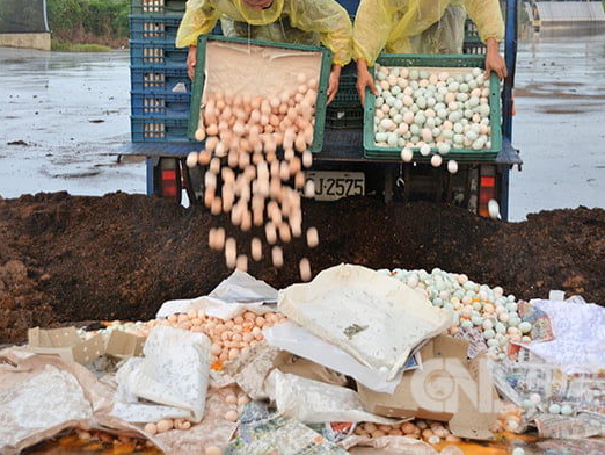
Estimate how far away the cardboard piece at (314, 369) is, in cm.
360.0
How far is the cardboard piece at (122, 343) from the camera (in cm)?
391.4
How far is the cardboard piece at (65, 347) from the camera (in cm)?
386.9
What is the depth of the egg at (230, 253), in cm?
501.2
